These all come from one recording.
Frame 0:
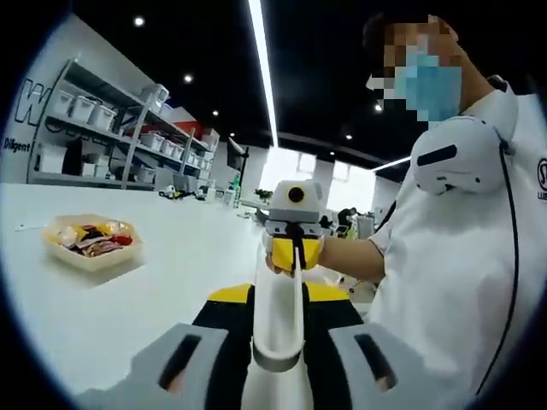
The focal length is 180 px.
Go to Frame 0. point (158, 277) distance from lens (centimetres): 21
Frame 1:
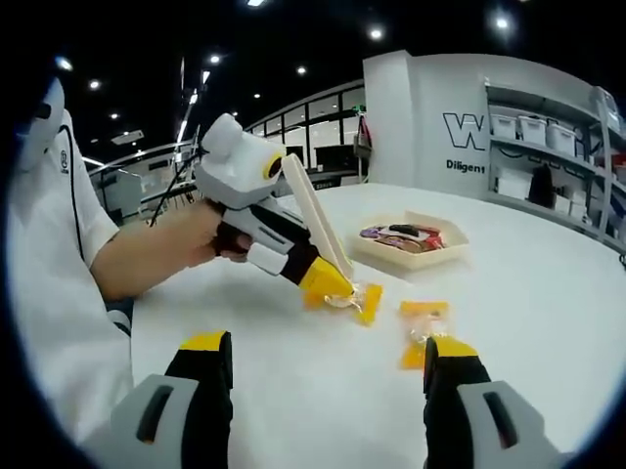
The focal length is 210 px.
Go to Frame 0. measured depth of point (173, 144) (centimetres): 276
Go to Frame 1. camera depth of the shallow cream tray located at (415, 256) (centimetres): 24
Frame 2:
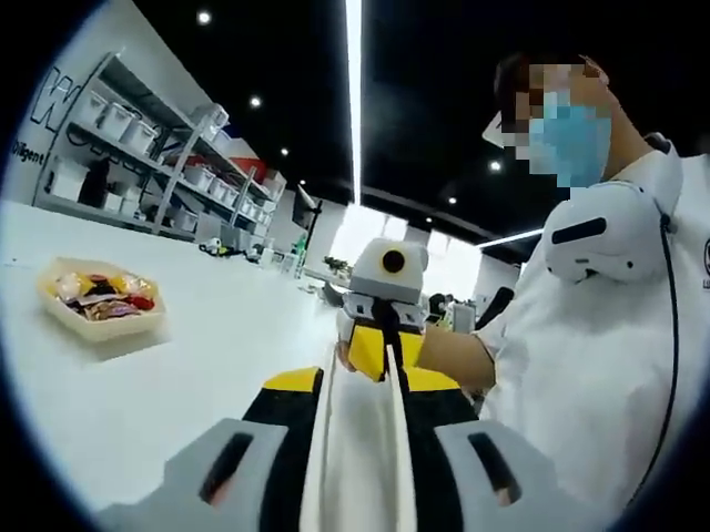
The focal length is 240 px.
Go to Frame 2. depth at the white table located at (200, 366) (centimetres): 19
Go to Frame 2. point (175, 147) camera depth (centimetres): 195
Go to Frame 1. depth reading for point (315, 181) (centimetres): 226
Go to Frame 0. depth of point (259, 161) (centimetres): 551
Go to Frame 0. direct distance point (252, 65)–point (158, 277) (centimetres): 314
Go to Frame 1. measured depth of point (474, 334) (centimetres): 14
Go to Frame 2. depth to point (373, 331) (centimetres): 16
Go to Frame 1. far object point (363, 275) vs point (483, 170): point (483, 170)
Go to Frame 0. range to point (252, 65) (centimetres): 226
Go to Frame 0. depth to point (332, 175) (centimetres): 547
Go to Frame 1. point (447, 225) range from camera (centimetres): 34
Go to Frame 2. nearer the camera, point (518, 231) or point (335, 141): point (335, 141)
